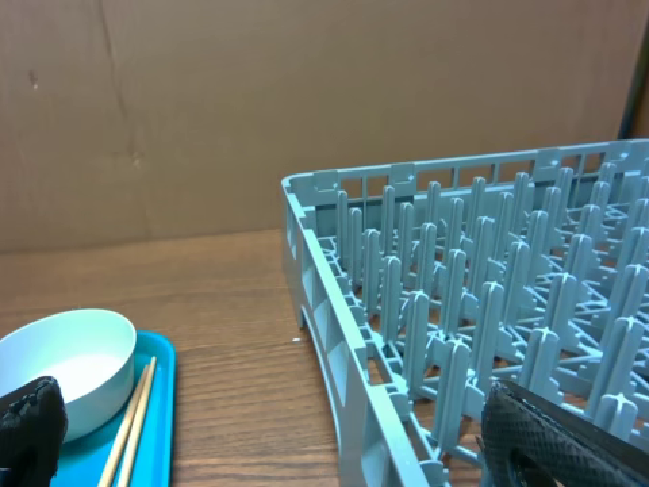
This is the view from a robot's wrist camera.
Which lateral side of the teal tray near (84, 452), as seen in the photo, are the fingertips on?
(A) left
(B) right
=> B
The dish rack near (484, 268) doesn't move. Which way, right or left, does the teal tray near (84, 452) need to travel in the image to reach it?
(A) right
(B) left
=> A
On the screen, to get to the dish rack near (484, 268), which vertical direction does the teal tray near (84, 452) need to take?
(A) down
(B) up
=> B
